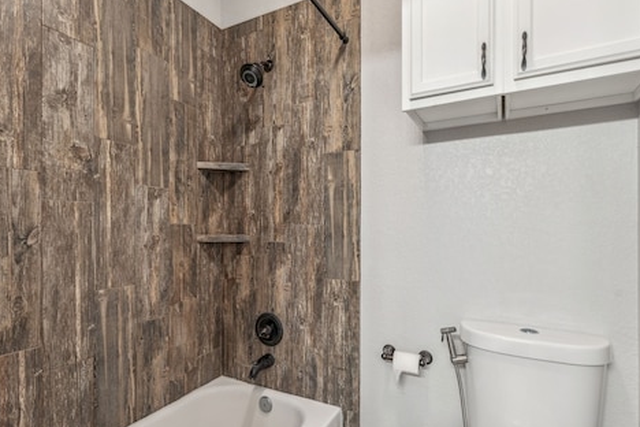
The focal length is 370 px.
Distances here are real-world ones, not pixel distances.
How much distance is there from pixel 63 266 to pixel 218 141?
1097 millimetres

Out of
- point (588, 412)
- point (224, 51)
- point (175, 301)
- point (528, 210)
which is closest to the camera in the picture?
point (588, 412)

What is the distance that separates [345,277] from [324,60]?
108 centimetres

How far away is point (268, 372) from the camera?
1982 mm

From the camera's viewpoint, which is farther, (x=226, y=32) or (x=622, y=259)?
(x=226, y=32)

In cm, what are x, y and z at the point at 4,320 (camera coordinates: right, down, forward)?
(-106, 36, 116)

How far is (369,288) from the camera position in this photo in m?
1.79

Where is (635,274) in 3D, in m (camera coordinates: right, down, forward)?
(1.09, 0.22, 1.37)

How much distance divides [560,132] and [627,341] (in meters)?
0.78

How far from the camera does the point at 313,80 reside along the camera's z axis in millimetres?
1934

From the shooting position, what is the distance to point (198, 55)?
2.06m

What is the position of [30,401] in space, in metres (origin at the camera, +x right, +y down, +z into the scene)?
(-1.02, 0.66, 1.21)

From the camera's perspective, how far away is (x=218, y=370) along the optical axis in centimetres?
211

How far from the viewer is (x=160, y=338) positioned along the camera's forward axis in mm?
1740

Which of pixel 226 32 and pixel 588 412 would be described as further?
pixel 226 32

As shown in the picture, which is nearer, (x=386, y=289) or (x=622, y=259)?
(x=622, y=259)

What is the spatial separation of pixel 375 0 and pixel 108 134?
1.35 m

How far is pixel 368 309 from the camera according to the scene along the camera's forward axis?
179 centimetres

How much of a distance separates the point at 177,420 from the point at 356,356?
0.94m

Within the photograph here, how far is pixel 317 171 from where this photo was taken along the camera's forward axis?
191 centimetres

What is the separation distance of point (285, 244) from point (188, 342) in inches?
28.8

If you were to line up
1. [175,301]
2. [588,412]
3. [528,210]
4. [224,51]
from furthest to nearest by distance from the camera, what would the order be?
1. [224,51]
2. [175,301]
3. [528,210]
4. [588,412]

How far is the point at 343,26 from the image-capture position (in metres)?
1.88
